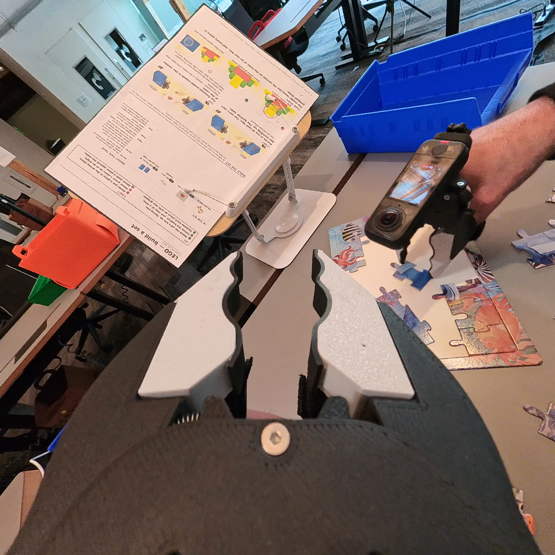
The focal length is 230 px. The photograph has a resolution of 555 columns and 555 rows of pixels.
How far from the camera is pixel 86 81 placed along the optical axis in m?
4.795

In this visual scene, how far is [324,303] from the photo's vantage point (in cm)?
9.7

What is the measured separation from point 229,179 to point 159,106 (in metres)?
0.184

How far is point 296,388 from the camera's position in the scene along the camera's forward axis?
0.373 meters

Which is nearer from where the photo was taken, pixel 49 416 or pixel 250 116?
pixel 250 116

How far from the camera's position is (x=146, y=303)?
7.394 ft

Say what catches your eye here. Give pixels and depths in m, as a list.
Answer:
- stand [316,216]: 0.544 m

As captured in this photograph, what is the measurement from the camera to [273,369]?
40.8cm

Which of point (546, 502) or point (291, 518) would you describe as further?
point (546, 502)

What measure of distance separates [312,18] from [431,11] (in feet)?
5.329

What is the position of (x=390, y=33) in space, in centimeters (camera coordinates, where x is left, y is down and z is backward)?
(-120.8, -261.5, -249.2)

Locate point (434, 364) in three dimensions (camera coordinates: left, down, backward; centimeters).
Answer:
(-4.6, 2.6, -6.9)

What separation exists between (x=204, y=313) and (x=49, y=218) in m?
4.034

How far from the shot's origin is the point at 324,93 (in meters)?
2.562

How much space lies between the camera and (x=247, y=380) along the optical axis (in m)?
0.423

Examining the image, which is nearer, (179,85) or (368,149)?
(179,85)

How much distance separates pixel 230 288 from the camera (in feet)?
0.330

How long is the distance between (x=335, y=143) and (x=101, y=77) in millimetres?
6967
